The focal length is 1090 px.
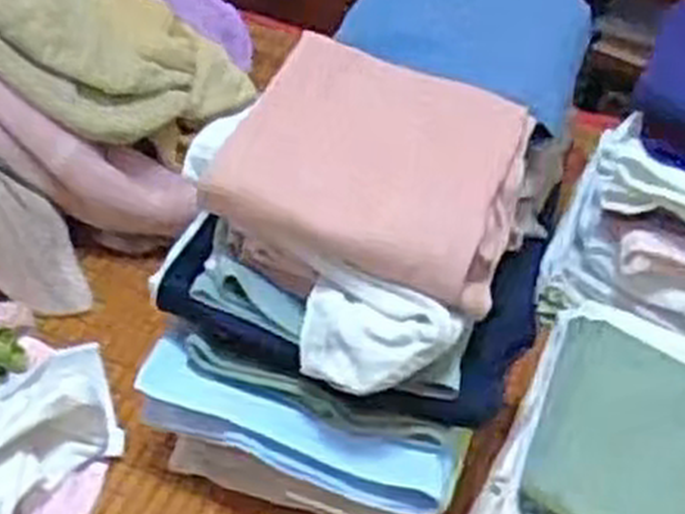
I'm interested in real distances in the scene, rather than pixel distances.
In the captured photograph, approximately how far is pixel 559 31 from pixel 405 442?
23.07 inches

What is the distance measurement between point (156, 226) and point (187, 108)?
0.421 ft

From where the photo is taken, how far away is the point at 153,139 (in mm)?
1127

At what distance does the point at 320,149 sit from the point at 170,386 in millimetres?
217

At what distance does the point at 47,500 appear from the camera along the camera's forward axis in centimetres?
87.2

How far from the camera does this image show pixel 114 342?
41.69 inches

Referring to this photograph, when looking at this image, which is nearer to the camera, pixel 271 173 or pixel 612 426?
pixel 271 173

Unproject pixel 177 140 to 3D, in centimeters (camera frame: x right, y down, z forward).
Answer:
(-17.6, -12.4, 114.8)

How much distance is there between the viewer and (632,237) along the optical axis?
1.081 metres

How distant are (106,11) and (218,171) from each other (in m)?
0.399

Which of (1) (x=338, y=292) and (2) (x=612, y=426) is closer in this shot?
(1) (x=338, y=292)

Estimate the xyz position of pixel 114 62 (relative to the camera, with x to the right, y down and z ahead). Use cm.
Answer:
(-23.4, -20.0, 109.7)

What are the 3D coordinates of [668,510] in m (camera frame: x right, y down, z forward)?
(0.248, 0.195, 0.888)

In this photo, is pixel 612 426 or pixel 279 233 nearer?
pixel 279 233

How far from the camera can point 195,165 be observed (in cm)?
87.8

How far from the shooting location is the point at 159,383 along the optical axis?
0.847m

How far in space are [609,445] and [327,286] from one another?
0.902 feet

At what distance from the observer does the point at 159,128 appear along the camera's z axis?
3.664ft

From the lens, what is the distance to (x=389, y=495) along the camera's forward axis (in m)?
0.836

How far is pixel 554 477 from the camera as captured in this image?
0.897m

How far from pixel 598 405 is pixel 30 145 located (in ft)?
1.870
